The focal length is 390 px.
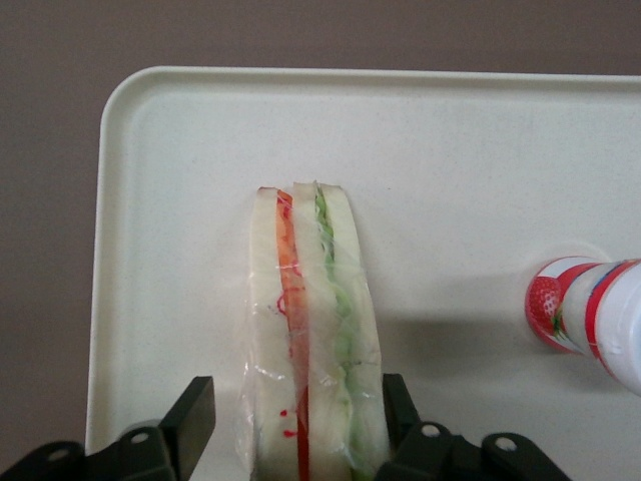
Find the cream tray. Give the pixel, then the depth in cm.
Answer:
(451,160), 20.8 cm

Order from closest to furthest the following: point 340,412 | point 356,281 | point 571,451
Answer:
point 340,412 → point 356,281 → point 571,451

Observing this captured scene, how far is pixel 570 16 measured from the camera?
8.17 inches

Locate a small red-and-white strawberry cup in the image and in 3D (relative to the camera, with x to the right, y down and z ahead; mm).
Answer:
(586,319), at (101, 28, 148)

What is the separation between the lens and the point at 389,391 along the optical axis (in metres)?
0.128

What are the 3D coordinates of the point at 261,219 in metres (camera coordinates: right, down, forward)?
(-0.024, -0.010, 0.154)

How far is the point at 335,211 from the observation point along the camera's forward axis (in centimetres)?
16.0

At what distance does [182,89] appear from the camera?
215 mm

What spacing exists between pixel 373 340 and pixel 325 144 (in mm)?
119

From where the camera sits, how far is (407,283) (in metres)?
0.208

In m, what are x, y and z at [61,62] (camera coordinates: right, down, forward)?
(-0.151, -0.106, 0.223)

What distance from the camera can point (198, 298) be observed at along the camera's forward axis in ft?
0.702

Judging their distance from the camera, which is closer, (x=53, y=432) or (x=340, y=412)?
(x=340, y=412)

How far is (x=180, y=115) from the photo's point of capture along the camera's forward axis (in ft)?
0.707

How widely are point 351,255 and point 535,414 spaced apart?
0.144m

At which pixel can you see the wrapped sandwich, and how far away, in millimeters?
[310, 351], 127 millimeters

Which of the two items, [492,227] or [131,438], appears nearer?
[131,438]

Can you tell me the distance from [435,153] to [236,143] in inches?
4.26

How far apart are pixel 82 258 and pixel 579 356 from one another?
278 millimetres

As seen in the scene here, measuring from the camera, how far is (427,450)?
9.3 cm
